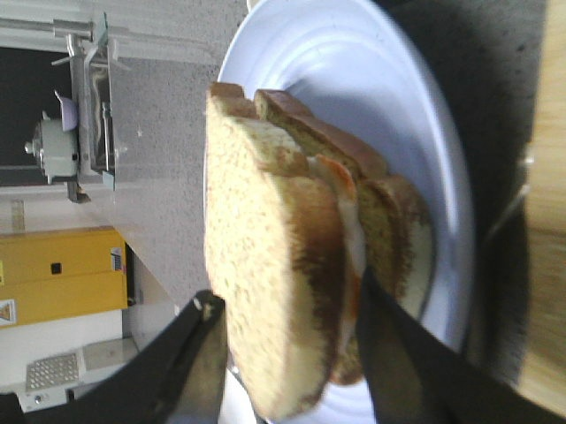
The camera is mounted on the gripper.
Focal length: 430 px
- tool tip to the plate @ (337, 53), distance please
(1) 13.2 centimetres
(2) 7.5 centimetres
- 1
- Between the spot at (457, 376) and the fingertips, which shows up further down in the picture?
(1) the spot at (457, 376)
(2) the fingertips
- 1
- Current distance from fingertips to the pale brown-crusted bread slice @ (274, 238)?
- 2.6 centimetres
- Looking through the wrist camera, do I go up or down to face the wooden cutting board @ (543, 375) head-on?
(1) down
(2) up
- 1
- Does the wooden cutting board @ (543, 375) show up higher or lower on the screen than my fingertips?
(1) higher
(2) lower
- 2
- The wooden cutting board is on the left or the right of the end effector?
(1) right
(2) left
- 1
